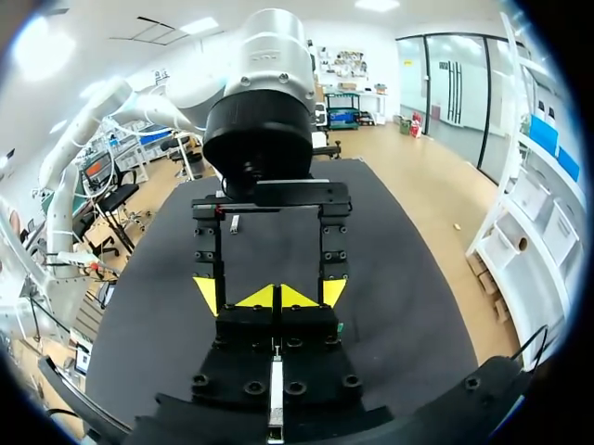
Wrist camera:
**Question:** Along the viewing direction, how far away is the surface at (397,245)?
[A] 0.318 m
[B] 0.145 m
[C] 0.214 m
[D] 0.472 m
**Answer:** A

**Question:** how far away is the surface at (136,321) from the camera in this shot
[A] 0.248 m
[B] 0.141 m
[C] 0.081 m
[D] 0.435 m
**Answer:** A

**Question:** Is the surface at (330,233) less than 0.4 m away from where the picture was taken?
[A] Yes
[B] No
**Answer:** A

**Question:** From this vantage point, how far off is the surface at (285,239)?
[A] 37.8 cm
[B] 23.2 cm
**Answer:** A

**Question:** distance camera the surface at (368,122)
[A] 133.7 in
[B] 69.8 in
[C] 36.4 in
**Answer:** A

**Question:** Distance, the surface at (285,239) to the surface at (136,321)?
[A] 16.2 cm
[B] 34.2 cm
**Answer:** B

